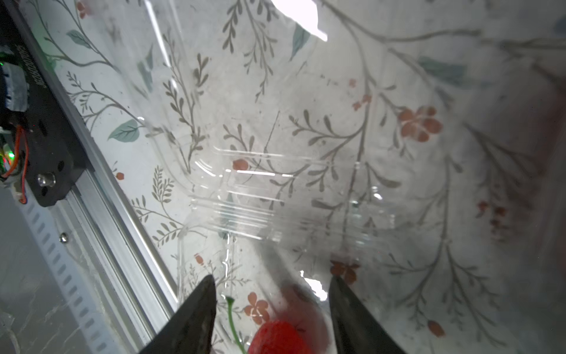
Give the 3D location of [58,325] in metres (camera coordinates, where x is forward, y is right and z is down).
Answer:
(0.199, -0.217, 0.143)

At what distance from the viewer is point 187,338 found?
0.061 m

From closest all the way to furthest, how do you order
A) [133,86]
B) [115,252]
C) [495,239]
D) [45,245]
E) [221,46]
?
1. [495,239]
2. [221,46]
3. [133,86]
4. [115,252]
5. [45,245]

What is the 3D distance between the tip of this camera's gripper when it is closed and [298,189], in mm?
47

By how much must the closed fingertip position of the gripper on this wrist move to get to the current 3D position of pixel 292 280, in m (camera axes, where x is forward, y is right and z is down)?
(0.022, 0.010, 0.008)

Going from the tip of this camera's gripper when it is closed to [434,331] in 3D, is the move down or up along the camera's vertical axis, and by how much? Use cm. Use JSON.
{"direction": "down", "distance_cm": 2.0}

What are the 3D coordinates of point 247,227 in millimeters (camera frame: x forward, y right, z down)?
(123, -17, 31)

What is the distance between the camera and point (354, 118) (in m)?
0.097

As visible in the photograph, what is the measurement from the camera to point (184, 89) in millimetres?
127

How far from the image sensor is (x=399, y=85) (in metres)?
0.090

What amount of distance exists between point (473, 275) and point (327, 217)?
0.067 m

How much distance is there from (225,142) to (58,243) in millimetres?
200

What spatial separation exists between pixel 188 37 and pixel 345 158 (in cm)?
11.5

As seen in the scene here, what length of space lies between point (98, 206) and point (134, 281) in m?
0.065

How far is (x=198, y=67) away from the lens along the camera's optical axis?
0.122 meters

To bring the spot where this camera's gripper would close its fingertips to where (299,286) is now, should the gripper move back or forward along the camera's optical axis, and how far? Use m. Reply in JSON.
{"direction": "forward", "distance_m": 0.021}

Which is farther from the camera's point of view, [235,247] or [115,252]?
[115,252]

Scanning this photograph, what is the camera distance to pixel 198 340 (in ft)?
0.197

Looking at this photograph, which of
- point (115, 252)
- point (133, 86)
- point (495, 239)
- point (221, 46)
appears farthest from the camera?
point (115, 252)

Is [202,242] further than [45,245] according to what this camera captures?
No

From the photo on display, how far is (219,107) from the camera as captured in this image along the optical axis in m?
0.120

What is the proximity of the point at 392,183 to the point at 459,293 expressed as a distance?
0.055 meters

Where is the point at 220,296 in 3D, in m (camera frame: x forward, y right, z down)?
(0.082, -0.022, 0.047)

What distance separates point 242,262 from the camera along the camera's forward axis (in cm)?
12.6

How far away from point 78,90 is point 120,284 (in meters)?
0.152

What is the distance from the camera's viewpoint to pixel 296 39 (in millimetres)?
102

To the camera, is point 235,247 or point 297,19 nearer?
point 297,19
